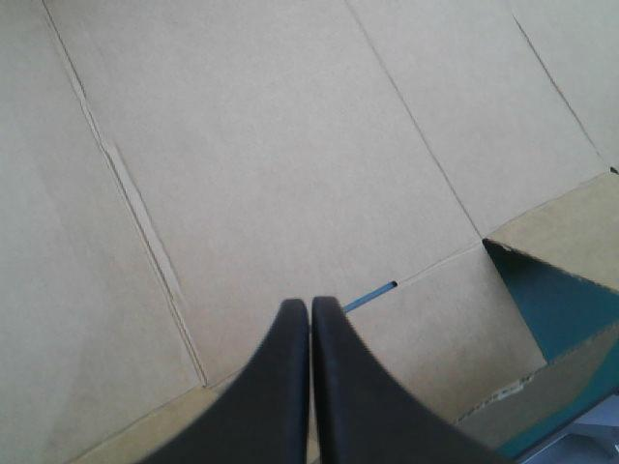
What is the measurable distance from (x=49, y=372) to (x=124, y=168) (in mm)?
112

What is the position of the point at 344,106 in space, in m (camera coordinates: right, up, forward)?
(0.024, 0.063, 0.296)

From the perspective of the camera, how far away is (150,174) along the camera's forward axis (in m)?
0.27

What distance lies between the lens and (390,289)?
0.28 m

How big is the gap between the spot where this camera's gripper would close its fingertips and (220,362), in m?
0.15

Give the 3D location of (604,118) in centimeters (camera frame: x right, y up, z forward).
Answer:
(19.7, 5.9, 31.9)

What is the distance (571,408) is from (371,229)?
15.1cm

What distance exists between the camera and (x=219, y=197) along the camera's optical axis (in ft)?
0.90

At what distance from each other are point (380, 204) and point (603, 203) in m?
0.13

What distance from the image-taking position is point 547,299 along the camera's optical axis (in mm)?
287

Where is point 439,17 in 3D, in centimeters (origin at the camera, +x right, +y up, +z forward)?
(8.8, 12.6, 31.8)

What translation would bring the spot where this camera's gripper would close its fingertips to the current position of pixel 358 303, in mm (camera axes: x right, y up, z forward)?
(28, -22, 152)

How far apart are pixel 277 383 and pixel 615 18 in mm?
377

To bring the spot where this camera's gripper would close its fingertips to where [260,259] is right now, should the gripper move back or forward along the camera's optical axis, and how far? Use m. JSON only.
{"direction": "forward", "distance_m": 0.150}

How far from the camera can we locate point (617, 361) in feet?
0.93

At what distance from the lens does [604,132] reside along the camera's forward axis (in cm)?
31.7

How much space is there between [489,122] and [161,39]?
21.0cm

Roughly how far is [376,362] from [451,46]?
0.28 m

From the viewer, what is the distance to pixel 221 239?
0.27 m

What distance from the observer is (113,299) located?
25.5cm

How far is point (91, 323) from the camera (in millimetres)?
250

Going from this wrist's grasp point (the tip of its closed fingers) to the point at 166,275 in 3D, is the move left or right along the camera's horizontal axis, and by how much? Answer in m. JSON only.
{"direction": "left", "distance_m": 0.077}
